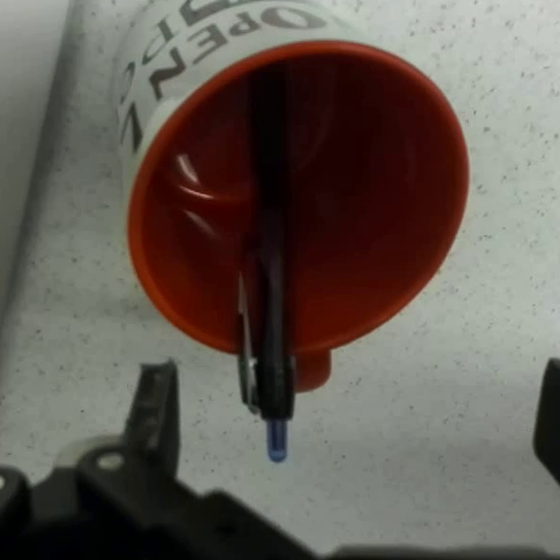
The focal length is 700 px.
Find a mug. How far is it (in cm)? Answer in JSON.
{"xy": [376, 150], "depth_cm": 22.2}
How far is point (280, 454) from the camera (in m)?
0.17
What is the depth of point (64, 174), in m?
0.26
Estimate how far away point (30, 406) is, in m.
0.31
